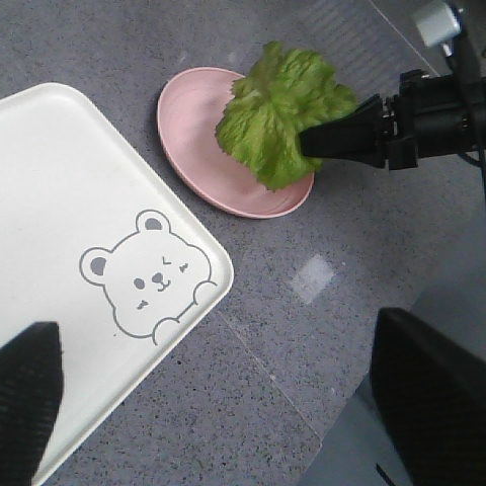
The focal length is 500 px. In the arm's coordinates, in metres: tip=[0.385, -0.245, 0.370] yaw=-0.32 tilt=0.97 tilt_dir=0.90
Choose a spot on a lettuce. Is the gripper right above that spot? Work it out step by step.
Lettuce: pixel (291, 93)
Spot straight below the gripper: (12, 451)
Gap right in the image ≈ 0.174 m
Gap up in the image ≈ 0.303 m
Image right, in the arm's axes = (cos(yaw), sin(yaw)) = (cos(-0.32), sin(-0.32)) = (0.949, -0.315)
Image up, in the arm's axes = (-sin(yaw), cos(yaw)) = (0.315, 0.949)
Move = gap right × image right + gap up × image up = 0.174 × (0.949, -0.315) + 0.303 × (0.315, 0.949) = (0.261, 0.233) m
Target = tip + move = (0.385, -0.245) + (0.261, 0.233) = (0.646, -0.012) m
Distance to move = √(0.261² + 0.233²) = 0.350 m
Lined up (within 0.02 m)? 0.350 ≥ 0.02, so no
